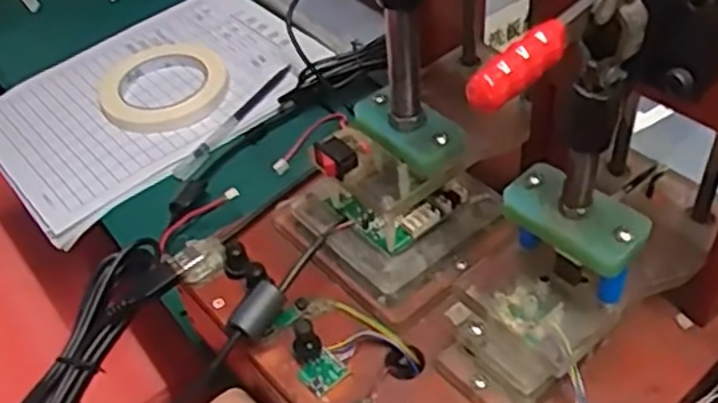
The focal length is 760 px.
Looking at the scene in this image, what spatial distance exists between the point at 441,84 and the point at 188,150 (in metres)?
0.251

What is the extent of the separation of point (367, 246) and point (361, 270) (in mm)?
14

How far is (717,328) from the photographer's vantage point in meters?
0.381

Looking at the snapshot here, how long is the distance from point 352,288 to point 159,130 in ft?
0.951

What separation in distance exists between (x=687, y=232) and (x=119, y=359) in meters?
0.490

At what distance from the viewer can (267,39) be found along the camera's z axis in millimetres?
705

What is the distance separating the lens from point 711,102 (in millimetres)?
291

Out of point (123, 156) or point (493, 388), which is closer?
point (493, 388)

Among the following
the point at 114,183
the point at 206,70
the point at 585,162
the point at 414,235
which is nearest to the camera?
the point at 585,162

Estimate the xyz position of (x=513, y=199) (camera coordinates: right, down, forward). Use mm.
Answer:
(71, -1, 346)

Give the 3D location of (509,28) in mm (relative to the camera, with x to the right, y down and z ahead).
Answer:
(113, -130, 568)

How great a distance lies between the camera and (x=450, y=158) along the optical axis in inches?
15.31

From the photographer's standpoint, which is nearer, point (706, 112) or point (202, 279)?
point (706, 112)

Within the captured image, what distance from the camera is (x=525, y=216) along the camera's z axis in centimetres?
34.1

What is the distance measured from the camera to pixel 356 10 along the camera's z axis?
0.685 metres

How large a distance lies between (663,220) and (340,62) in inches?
12.73

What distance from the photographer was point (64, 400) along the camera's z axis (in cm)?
40.0

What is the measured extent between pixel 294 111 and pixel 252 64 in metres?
0.085

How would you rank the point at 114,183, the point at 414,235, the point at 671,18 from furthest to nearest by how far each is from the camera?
1. the point at 114,183
2. the point at 414,235
3. the point at 671,18

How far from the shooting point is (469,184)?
17.11 inches

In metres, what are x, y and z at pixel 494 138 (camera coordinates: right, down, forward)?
(0.073, -0.034, 0.406)

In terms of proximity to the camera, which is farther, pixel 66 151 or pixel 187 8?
pixel 187 8

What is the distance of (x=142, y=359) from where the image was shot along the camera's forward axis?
0.682m
